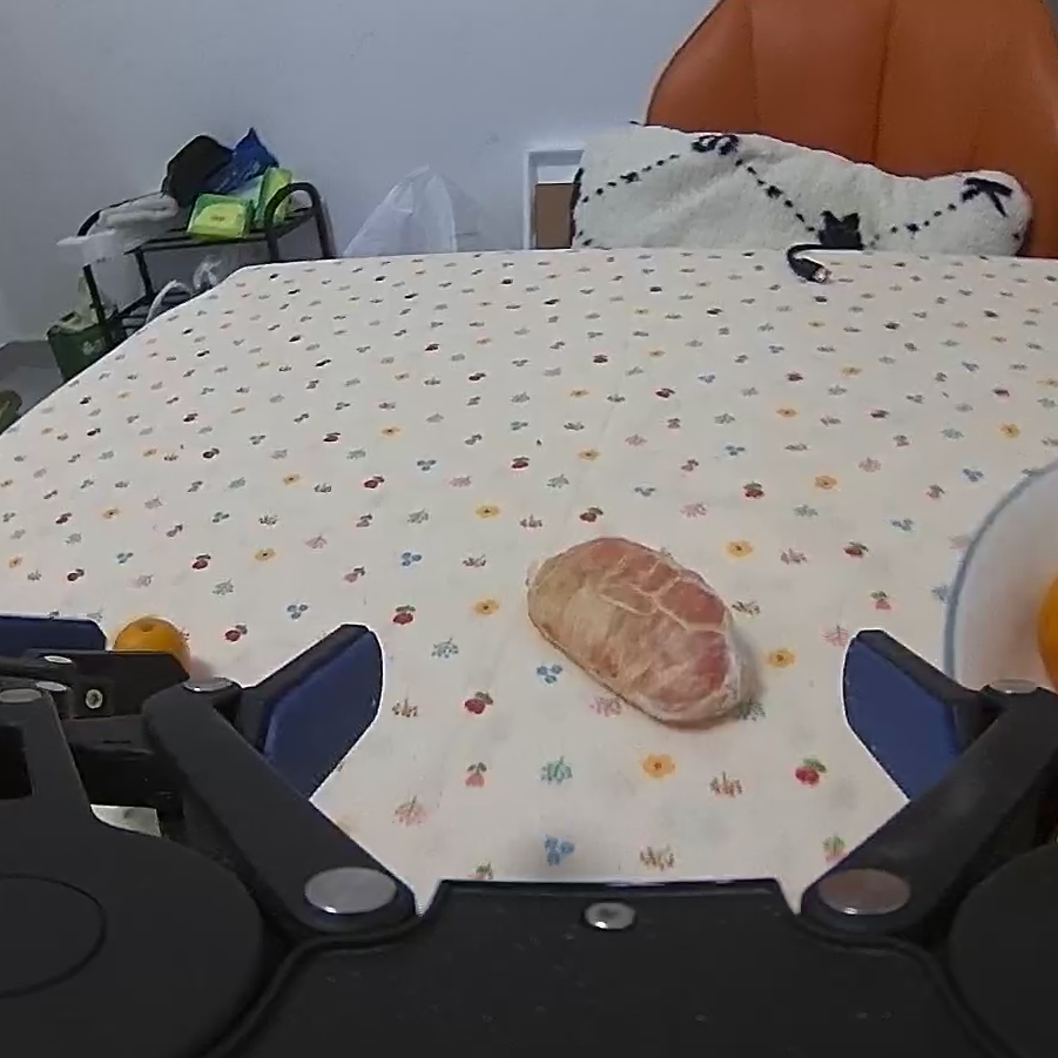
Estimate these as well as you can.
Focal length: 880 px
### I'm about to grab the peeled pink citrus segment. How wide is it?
around 39 mm

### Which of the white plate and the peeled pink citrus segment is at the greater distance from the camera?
the peeled pink citrus segment

